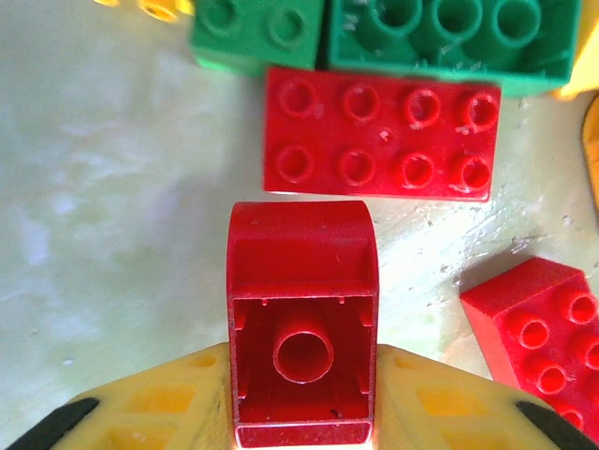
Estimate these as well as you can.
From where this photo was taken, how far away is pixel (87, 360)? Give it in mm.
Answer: 117
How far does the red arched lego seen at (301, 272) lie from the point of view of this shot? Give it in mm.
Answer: 77
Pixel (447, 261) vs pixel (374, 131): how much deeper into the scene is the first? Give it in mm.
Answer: 30
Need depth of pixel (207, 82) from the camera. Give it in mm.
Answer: 109
